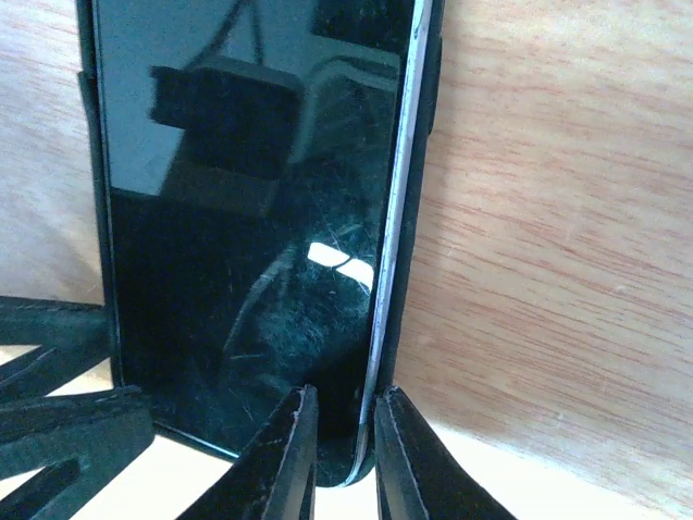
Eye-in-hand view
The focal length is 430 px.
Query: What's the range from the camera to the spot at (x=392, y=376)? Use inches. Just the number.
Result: 3.5
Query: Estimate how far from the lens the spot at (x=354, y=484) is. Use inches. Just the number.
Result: 3.9
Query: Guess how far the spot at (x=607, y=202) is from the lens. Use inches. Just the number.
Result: 3.0
